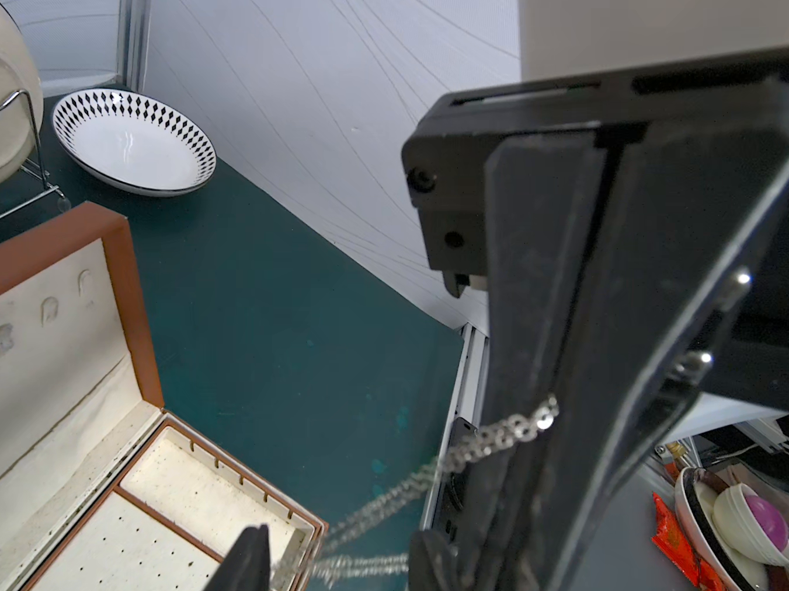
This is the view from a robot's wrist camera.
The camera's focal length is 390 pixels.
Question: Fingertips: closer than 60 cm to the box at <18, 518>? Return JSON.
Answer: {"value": true}

